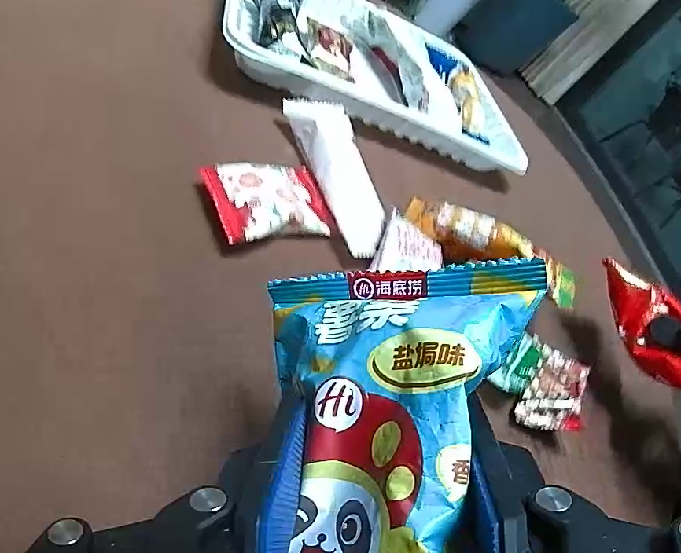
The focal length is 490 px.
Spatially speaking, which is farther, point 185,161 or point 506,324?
point 185,161

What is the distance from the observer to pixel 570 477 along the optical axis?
10.42 inches

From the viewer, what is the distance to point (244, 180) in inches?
9.40

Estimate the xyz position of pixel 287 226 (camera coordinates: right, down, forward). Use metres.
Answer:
(-0.027, -0.025, 0.247)

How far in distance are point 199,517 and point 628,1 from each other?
299.9 centimetres

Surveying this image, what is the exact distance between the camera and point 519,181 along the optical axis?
46.9 centimetres

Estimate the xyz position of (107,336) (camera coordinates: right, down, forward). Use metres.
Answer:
(-0.092, 0.023, 0.175)

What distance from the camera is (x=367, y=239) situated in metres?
0.274

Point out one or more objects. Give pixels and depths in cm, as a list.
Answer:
- table (23, 283): 16.6 cm
- blue panda packet (395, 408): 10.5 cm

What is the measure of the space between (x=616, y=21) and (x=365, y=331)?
294.6cm

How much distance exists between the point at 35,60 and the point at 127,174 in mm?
110

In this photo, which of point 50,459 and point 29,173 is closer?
point 50,459

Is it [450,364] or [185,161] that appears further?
[185,161]

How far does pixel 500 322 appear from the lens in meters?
0.118

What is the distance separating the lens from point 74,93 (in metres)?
0.233

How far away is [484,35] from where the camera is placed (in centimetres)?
217.2

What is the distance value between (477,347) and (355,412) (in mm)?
33

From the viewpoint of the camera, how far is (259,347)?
0.209 m
